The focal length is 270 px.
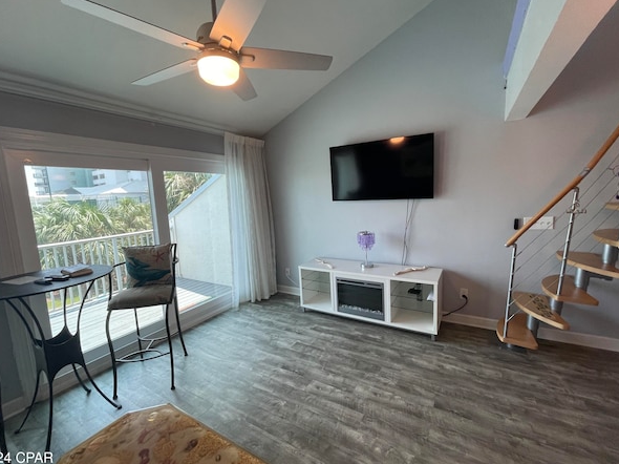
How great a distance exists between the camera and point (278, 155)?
3.69 m

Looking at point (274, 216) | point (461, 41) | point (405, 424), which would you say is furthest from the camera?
point (274, 216)

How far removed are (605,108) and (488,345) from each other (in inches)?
83.2

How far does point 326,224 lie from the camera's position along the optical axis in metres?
3.50

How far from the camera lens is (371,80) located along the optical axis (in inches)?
116

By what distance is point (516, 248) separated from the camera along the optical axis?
94.3 inches

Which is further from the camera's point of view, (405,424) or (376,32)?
(376,32)

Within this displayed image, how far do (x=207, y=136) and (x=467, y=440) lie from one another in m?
3.51

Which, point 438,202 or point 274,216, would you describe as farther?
point 274,216

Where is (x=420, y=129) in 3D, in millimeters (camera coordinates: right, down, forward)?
(1137, -1058, 2786)

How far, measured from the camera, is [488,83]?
2.45 metres

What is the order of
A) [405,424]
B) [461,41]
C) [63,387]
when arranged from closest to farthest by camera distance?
[405,424] < [63,387] < [461,41]

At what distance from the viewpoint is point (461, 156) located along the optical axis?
265 cm

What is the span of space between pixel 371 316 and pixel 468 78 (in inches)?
98.3

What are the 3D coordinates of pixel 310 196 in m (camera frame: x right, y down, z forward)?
(0.00, -0.47, 3.56)

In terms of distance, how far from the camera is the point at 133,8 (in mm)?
1628

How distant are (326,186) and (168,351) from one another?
8.11 feet

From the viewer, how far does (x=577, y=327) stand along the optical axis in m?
2.41

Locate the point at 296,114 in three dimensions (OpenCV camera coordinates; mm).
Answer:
(-174, -1516, 3458)

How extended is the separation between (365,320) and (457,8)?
315cm

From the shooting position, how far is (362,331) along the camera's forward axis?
9.27 feet

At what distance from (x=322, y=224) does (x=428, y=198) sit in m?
1.30
